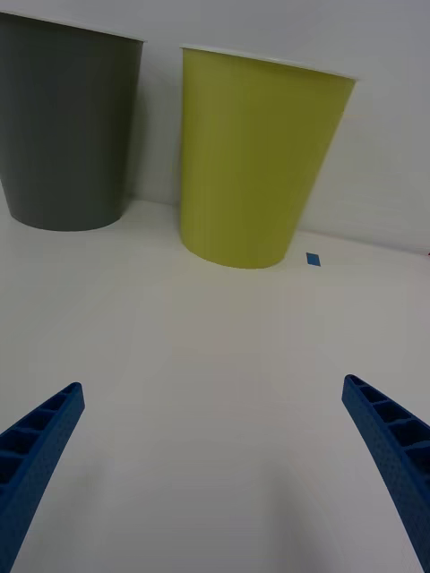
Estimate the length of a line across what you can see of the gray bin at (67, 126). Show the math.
Physical size ≈ 22.9 cm
Edge pixels: (49, 229), (71, 27)
Size in pixels = √((71 - 49)² + (229 - 27)²) = 203 px
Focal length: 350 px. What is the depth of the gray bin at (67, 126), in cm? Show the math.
Distance = focal length · physical size / size in pixels = 350 · 22.9 / 203 = 39.5 cm
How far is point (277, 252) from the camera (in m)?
0.467
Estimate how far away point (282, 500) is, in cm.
21.6
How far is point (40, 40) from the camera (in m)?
0.333
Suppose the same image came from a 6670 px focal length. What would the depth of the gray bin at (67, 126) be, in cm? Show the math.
Distance = focal length · physical size / size in pixels = 6670 · 22.9 / 203 = 752.4 cm
